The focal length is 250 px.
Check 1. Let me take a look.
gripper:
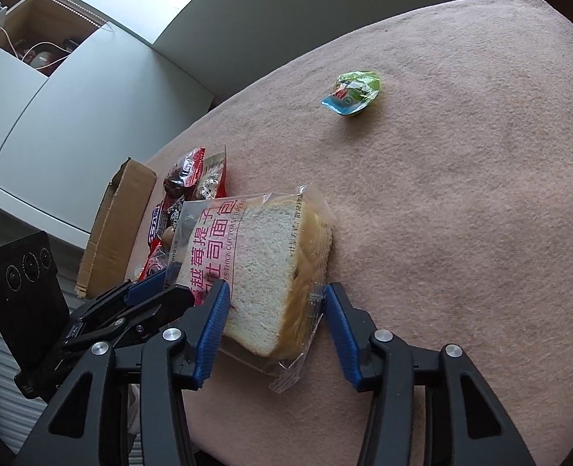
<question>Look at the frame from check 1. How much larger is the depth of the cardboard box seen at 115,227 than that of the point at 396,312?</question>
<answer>226 millimetres</answer>
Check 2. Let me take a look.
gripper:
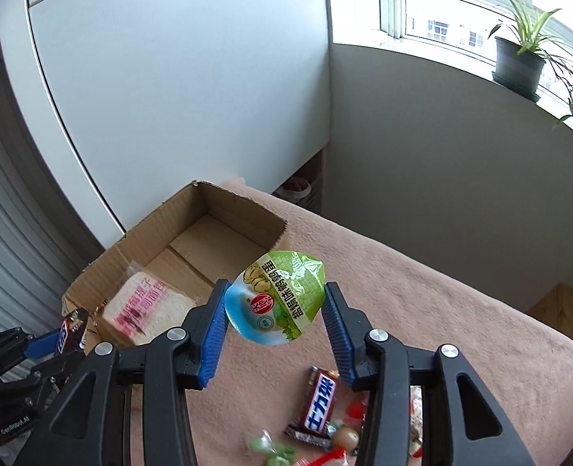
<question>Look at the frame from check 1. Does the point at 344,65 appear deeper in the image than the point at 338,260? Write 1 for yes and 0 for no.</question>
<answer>1</answer>
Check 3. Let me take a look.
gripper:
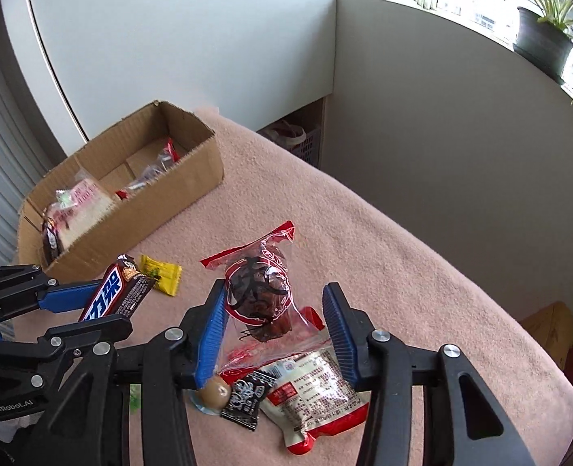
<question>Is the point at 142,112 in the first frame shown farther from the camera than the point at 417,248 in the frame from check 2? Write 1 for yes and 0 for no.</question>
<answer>0</answer>
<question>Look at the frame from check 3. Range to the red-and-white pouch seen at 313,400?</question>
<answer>142 millimetres</answer>
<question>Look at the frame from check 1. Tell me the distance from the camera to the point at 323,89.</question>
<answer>195 millimetres</answer>
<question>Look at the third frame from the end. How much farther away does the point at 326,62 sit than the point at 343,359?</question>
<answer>127 millimetres</answer>
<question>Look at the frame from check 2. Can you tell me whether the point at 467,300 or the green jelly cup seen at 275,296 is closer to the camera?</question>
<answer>The green jelly cup seen at 275,296</answer>
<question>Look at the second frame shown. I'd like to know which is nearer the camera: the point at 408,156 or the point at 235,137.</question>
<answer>The point at 235,137</answer>
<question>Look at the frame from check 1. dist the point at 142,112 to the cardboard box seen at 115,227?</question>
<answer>432 millimetres</answer>
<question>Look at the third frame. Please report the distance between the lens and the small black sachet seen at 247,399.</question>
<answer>141 millimetres</answer>
